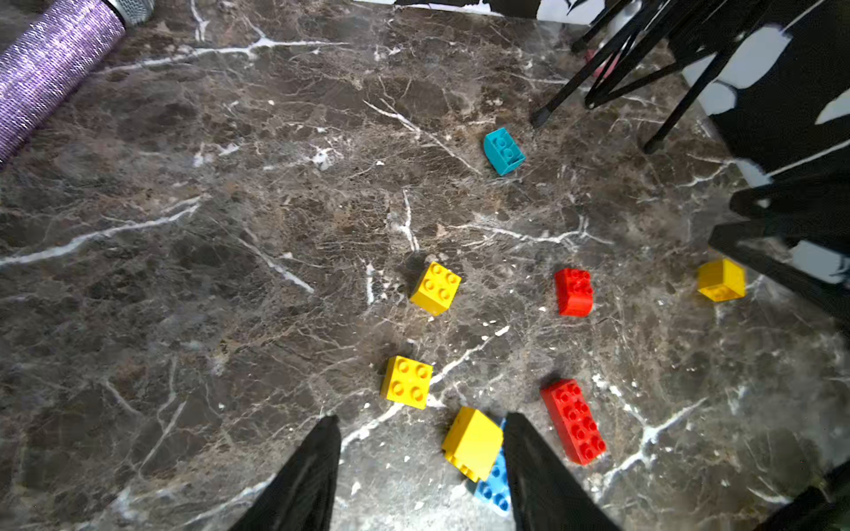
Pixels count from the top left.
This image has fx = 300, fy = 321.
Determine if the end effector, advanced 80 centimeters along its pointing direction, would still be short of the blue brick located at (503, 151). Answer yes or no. No.
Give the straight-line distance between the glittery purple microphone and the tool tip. The glittery purple microphone lies roughly 41.6 centimeters from the fingertips.
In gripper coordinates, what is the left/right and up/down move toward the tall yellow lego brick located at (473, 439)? Aligning the claw with the tall yellow lego brick located at (473, 439) in the gripper's own frame takes 4.6 centimeters right and 14.6 centimeters down.
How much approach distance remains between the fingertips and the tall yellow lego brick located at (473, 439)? The along-axis distance from the fingertips to the tall yellow lego brick located at (473, 439) works out to 9.2 centimeters.
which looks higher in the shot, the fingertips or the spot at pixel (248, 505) The fingertips are higher in the shot.
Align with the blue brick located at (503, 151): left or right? To grasp the blue brick located at (503, 151), the jaws have to slide right.
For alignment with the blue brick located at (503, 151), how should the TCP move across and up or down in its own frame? The alignment correction needed for the blue brick located at (503, 151) in the gripper's frame is 10.7 centimeters right and 3.0 centimeters up.
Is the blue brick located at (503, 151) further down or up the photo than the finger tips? The blue brick located at (503, 151) is further up in the photo.
